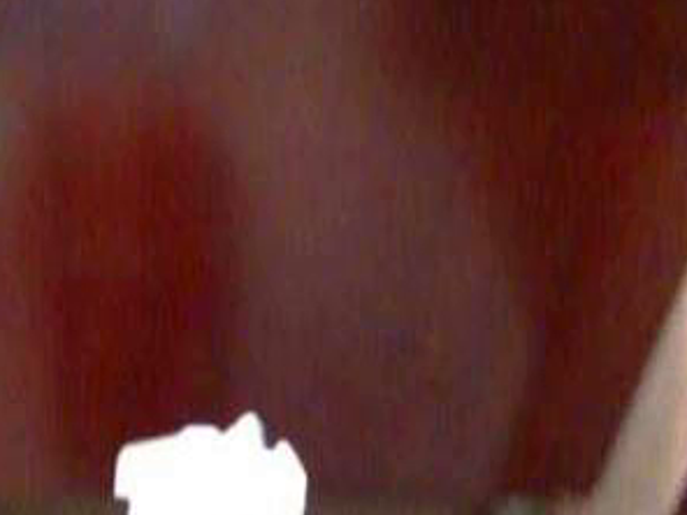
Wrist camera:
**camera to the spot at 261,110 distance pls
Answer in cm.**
46.1

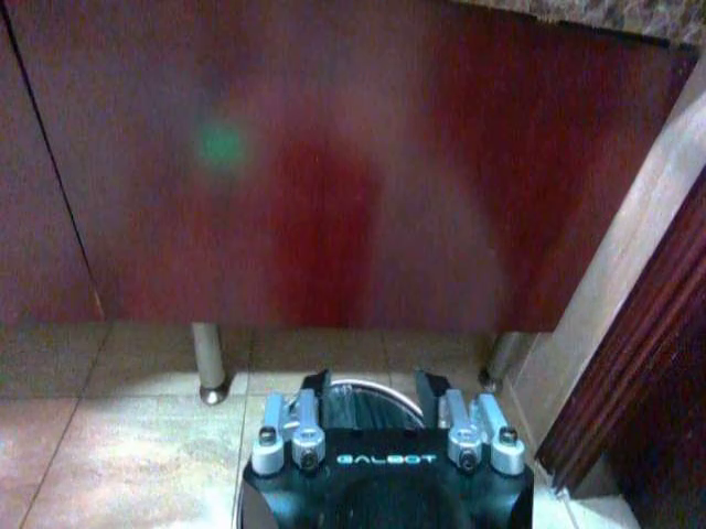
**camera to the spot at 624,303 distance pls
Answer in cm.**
51.0

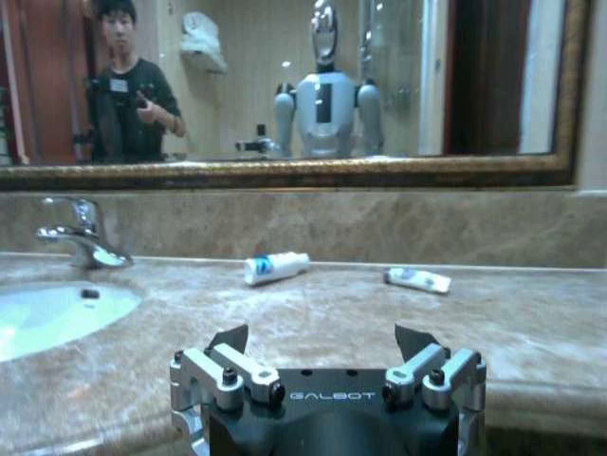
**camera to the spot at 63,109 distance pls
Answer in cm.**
207.8

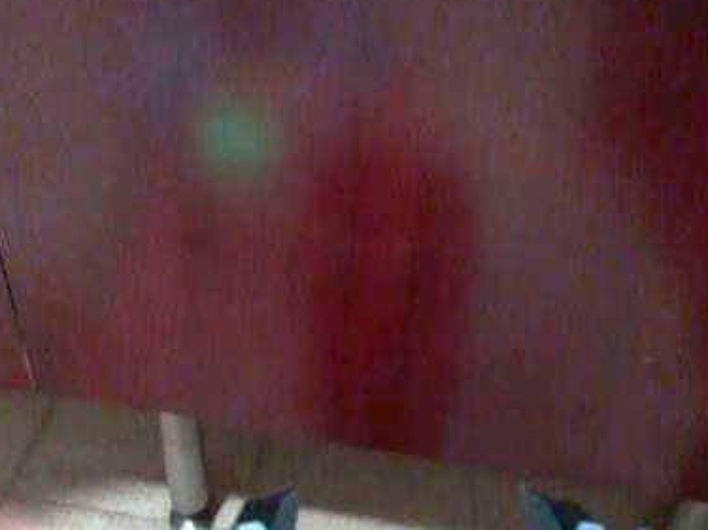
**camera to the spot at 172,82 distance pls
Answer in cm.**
46.6

